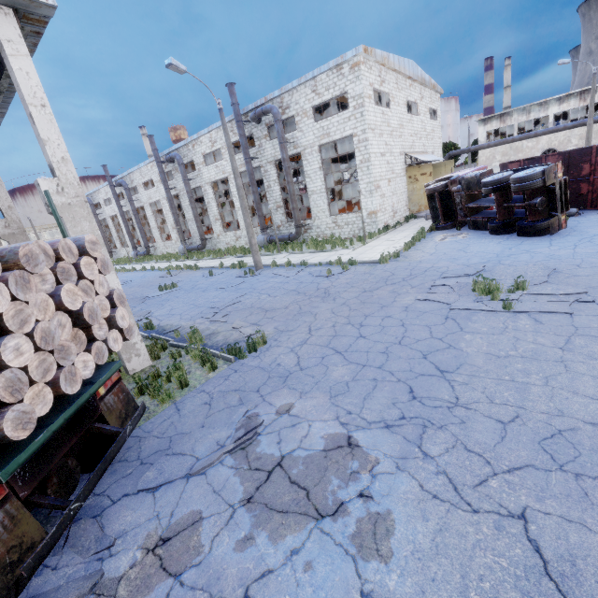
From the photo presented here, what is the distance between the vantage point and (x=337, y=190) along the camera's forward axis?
1655 inches

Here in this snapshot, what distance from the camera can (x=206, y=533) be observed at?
11.4ft

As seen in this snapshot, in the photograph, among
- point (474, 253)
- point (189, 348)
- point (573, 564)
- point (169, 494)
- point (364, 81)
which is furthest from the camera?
point (364, 81)

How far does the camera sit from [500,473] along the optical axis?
11.4ft

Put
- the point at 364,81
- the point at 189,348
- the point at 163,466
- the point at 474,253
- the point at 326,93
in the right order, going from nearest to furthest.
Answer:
the point at 163,466 < the point at 189,348 < the point at 474,253 < the point at 364,81 < the point at 326,93

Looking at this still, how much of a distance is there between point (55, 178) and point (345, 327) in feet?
24.5

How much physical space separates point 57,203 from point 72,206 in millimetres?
267

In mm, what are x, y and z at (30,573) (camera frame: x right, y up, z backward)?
(-2450, -2501, -2727)

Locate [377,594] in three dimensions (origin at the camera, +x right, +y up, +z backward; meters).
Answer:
(0.70, -2.63, -2.66)

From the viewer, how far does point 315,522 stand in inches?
132

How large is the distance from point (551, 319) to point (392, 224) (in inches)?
719

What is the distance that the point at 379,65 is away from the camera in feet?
67.1

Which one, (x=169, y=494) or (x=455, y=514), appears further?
(x=169, y=494)

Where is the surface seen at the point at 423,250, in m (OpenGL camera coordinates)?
(6.00, 2.31, -14.38)

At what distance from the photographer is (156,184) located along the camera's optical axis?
36375 mm

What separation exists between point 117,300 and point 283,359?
12.2 feet

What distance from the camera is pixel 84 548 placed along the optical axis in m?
3.57

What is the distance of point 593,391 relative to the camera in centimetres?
434

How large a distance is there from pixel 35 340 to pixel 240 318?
7.30 metres

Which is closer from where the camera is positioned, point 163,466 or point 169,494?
point 169,494

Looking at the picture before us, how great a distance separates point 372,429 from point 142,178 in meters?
42.9

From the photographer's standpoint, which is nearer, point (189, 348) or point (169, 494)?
point (169, 494)

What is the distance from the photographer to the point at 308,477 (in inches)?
154
